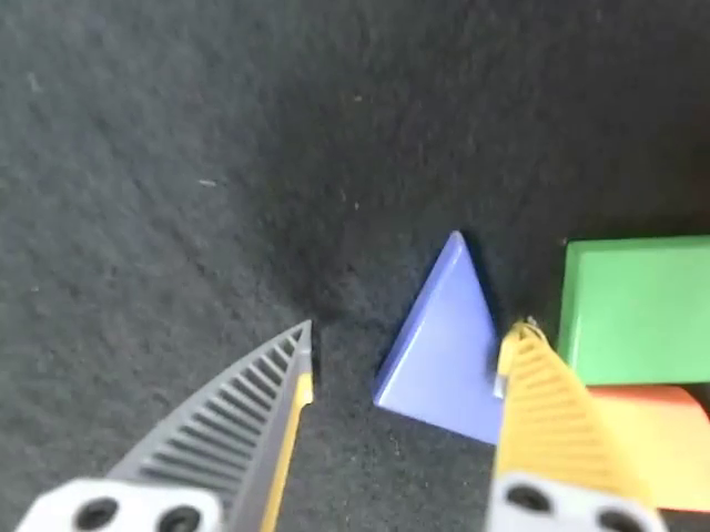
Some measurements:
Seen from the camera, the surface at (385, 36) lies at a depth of 10.0 centimeters.
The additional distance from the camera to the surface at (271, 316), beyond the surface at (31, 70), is 2.3 centimeters.
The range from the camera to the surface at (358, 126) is 10.8 centimeters.
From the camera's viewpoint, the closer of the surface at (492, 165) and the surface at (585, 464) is the surface at (585, 464).
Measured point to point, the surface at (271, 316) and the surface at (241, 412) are 3.6 centimeters apart.
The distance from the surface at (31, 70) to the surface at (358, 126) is 6.8 centimeters.
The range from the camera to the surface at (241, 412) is 9.4 centimeters.
